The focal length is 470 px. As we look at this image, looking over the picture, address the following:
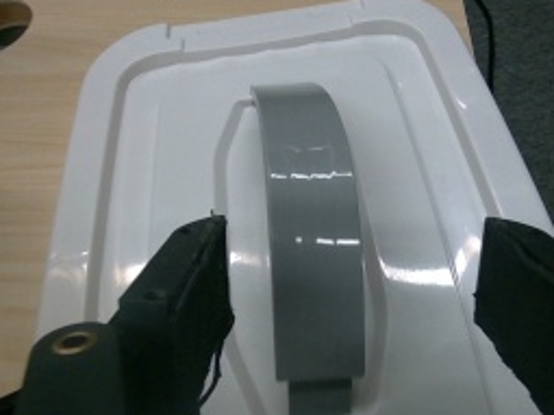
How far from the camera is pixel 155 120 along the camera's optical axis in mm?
203

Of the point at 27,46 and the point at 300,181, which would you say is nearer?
the point at 300,181

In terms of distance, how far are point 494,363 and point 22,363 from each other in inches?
5.96

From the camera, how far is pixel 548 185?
84.8cm

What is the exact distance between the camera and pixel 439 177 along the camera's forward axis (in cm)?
17.3

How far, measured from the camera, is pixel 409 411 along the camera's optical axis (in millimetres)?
132

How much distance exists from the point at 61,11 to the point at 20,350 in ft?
0.607

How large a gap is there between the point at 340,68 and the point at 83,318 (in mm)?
143

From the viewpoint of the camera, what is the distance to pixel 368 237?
16.5 cm

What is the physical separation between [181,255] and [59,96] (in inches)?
7.02

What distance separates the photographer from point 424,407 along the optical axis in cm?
13.2

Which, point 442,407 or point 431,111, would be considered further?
point 431,111

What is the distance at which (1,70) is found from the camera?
0.244m

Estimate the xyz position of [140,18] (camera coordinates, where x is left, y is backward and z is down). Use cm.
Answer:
(7.0, -25.1, -9.7)

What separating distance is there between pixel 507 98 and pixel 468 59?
885 mm

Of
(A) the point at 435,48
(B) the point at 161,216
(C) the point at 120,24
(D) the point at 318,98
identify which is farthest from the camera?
(C) the point at 120,24

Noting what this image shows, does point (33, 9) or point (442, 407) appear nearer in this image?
point (442, 407)

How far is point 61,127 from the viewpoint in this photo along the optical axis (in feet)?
0.714

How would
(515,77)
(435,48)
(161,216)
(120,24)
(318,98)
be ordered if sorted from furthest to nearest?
(515,77), (120,24), (435,48), (161,216), (318,98)

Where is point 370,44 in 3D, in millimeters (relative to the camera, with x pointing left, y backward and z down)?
(-43, -214, -74)

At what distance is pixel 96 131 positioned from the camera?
199 mm

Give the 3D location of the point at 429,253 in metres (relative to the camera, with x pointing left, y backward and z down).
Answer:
(-0.052, -0.159, 0.016)

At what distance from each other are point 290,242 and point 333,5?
147mm
